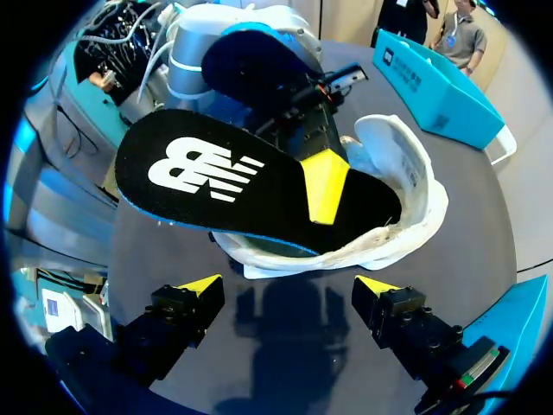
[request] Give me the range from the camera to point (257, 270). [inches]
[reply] 7.7 inches
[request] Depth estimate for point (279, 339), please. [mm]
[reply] 177 millimeters
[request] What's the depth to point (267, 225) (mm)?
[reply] 89 millimeters
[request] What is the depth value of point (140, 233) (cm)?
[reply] 22.7 centimeters
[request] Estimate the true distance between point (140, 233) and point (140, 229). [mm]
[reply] 6 millimeters
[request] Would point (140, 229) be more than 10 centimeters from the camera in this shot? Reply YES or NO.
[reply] YES
